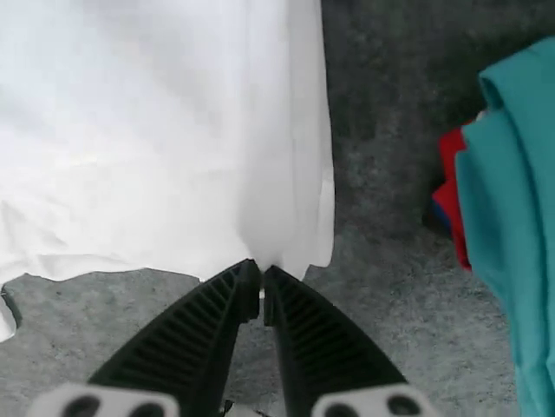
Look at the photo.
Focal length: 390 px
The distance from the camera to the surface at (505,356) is 229 mm.
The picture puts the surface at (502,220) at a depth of 104 mm.
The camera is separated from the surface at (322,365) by 87 mm.
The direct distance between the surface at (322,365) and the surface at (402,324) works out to 147 mm.
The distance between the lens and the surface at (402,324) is 219 mm.
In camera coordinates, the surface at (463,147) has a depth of 142 mm.
